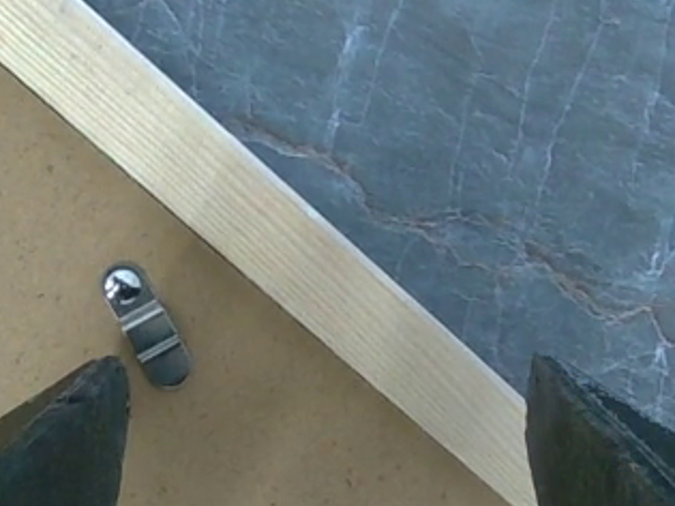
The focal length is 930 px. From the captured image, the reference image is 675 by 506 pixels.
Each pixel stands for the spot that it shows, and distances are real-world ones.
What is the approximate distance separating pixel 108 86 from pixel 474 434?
87 millimetres

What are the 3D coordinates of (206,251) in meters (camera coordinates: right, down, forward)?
(-0.023, 0.000, 0.160)

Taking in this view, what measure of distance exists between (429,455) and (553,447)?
0.04 meters

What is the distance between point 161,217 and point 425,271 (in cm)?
5.2

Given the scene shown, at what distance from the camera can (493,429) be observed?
0.17m

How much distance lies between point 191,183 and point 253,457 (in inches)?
2.00

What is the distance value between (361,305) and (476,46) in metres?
0.06

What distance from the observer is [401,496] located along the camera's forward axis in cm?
17.2

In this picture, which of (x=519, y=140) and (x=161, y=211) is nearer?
(x=161, y=211)

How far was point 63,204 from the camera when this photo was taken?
15.3 cm

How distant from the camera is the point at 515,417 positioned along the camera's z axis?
0.17m

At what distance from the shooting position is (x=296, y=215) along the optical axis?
0.501 ft

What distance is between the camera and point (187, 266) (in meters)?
0.16

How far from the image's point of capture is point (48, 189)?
0.501 ft

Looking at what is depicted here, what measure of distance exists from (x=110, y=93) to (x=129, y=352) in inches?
1.74

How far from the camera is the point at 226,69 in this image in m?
0.17

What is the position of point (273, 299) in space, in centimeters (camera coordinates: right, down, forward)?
(-1.1, 0.8, 15.6)

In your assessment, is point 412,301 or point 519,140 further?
point 519,140

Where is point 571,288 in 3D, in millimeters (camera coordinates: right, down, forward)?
(47, 7, 185)

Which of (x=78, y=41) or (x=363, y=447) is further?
(x=363, y=447)

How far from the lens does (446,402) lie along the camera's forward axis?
16.4 cm
